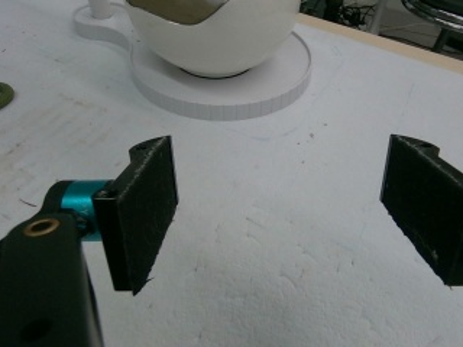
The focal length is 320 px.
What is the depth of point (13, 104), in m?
0.245
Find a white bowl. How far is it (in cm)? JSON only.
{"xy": [222, 46], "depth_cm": 21.7}
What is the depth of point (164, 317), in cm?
15.2
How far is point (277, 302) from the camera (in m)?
0.159
